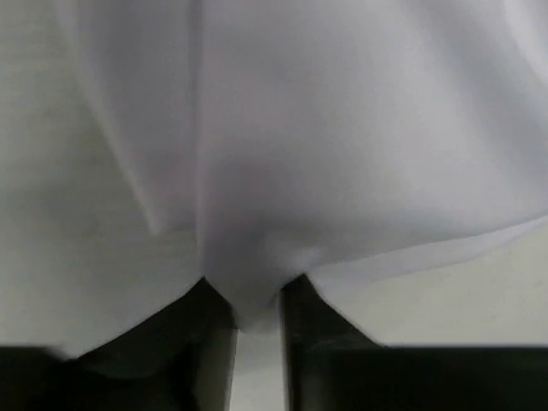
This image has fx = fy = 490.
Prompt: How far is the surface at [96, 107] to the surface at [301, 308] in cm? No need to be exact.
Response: 6 centimeters

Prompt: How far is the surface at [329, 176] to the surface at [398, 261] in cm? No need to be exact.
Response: 5 centimeters

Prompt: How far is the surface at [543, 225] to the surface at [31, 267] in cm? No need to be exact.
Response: 17 centimeters

